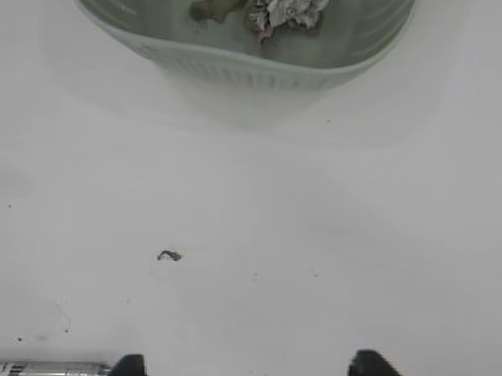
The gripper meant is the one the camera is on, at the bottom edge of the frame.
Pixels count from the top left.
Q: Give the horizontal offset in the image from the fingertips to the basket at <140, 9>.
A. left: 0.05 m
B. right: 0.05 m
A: A
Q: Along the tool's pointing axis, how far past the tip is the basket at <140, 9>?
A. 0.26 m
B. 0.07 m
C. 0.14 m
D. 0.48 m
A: A
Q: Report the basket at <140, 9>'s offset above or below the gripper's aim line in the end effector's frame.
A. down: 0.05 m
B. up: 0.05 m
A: B
